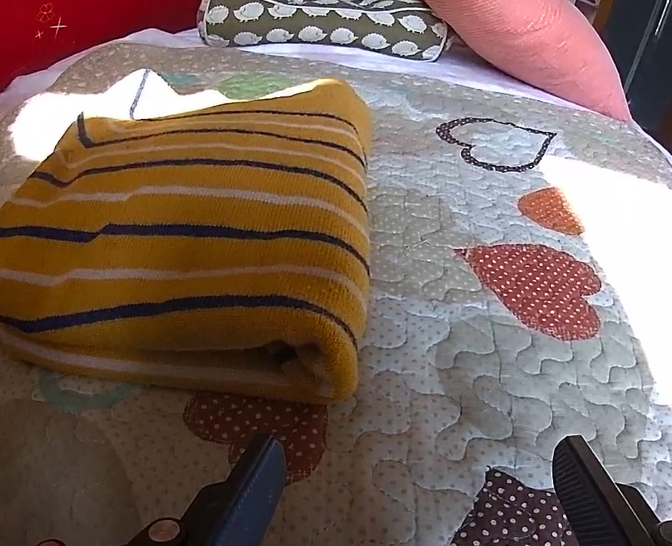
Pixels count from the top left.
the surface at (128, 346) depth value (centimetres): 16.0
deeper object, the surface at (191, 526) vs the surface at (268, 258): surface at (268, 258)
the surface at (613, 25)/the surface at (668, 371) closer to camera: surface at (668, 371)
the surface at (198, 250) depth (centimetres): 17.6
